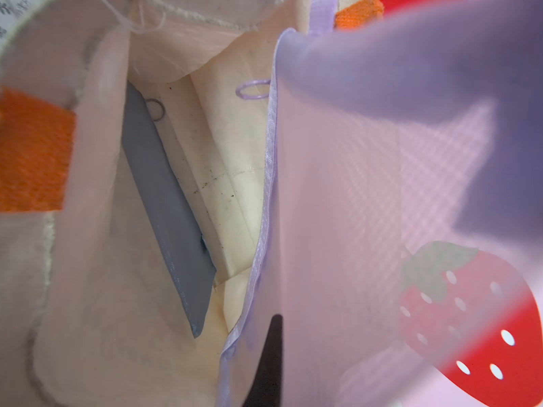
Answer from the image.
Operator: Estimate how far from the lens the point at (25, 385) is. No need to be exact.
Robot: Around 10 cm.
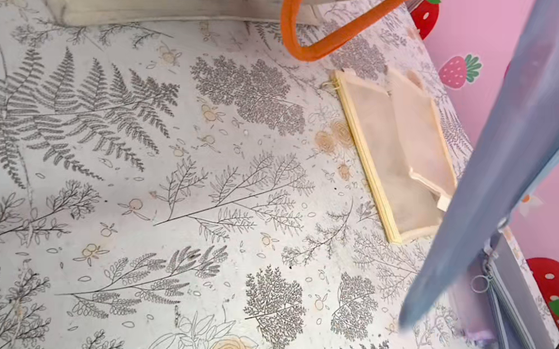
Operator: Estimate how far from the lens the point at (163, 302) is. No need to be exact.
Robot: Around 26 cm.
